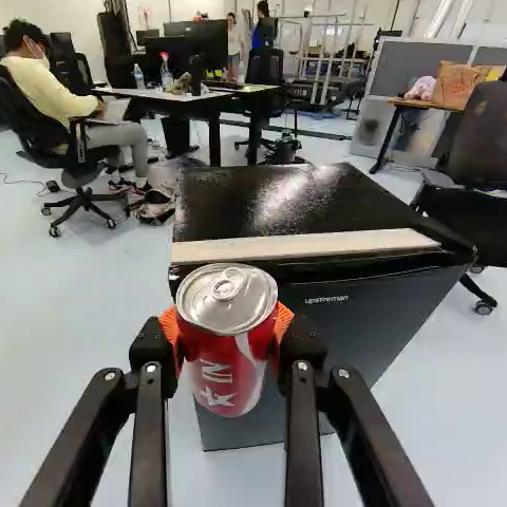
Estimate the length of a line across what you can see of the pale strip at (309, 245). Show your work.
Actual span ≈ 42.2 cm
Opposite edges: (172, 253), (431, 238)
Span in the image = √((431 - 172)² + (253 - 238)²) = 259 px
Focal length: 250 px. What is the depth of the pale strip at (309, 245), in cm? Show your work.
Depth = focal length · actual span / span in the image = 250 · 42.2 / 259 = 40.7 cm
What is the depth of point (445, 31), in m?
2.784
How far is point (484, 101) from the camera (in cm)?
108.9
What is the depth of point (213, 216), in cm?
46.2
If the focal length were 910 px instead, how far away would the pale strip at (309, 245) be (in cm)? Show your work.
Depth = focal length · actual span / span in the image = 910 · 42.2 / 259 = 148.3 cm
